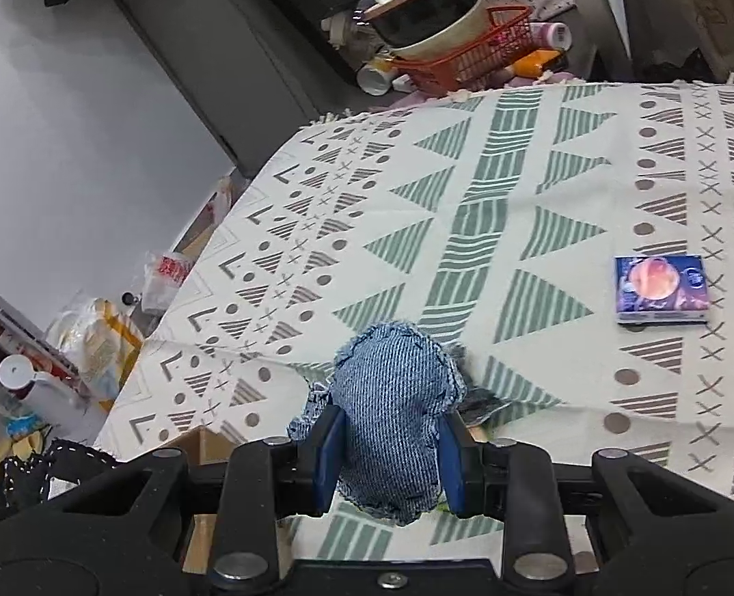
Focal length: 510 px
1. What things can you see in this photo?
I can see a black gripper holding a blue bundle, a patterned cloth, a small blue and pink box, a red basket, and some bottles and plastic bags.
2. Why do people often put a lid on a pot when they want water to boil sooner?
A lid traps heat and steam, so the water warms up faster.
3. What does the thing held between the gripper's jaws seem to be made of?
It seems to be made of blue denim fabric with frayed edges.
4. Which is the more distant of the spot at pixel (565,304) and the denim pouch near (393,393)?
The spot at pixel (565,304) is further away.
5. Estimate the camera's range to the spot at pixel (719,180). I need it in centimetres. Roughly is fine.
Roughly 36 cm from the viewpoint.
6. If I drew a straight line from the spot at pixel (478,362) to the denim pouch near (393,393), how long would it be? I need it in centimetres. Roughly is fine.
Around 25 cm, point to point.
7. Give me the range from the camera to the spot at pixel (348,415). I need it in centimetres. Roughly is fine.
Estimated at 13 cm.
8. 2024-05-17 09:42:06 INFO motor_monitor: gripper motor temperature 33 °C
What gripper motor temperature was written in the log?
The log recorded a gripper motor temperature of 33 °C.
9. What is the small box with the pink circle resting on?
The patterned cloth.
